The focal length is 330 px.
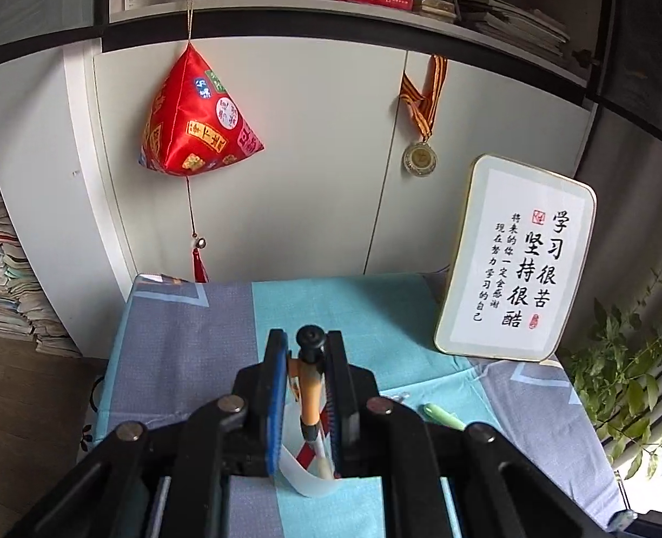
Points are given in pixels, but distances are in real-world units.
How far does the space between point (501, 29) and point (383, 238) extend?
580 mm

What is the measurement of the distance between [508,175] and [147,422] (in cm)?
47.1

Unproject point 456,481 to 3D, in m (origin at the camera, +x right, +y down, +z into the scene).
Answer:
(0.030, 0.050, 0.062)

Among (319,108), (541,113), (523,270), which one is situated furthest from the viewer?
(541,113)

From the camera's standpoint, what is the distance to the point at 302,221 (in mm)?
648

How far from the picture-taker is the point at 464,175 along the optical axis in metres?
0.64

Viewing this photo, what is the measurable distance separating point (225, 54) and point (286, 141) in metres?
0.18

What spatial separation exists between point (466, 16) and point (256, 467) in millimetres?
868

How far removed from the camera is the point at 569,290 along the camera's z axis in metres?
0.36

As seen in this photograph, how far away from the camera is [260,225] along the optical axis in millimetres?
637

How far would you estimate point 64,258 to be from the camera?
0.52 meters

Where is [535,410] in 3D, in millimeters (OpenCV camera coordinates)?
(260, 178, 332)

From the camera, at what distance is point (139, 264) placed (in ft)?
2.13

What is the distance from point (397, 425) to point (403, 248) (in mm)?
688

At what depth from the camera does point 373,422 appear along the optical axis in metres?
0.08

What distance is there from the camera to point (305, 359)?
0.396 ft

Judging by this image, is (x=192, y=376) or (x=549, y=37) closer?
(x=192, y=376)

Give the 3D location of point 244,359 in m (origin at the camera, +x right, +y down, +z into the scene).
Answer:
(-0.097, 0.103, 0.356)

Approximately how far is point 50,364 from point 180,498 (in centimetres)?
115.5

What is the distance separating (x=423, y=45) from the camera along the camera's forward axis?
45.9 centimetres

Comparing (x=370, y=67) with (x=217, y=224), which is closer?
(x=370, y=67)

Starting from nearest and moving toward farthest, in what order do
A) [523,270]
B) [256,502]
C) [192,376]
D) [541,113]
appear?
[256,502]
[192,376]
[523,270]
[541,113]
